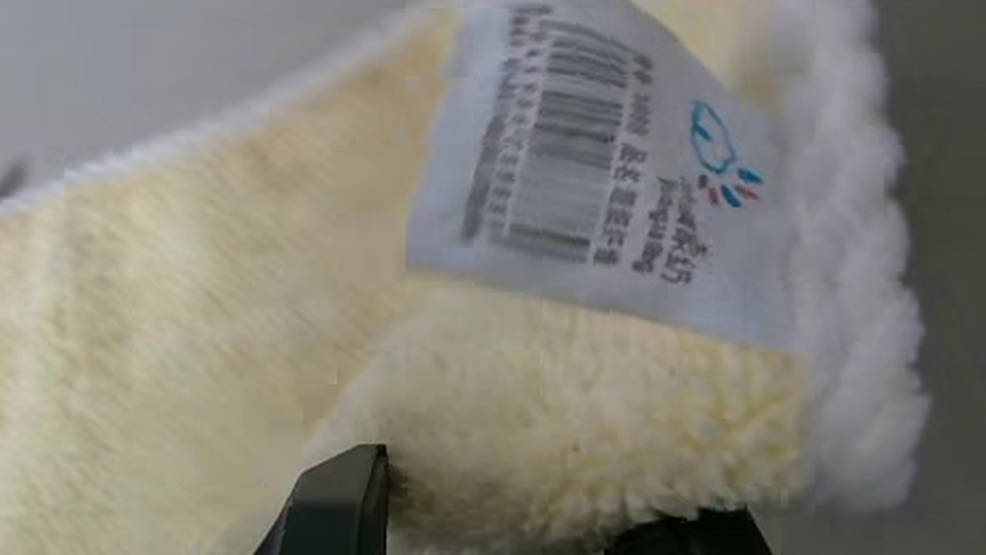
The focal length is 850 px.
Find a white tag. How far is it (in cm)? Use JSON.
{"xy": [607, 163], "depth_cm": 8.3}
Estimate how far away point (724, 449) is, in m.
0.071
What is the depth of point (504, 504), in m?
0.080
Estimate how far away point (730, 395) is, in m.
0.072
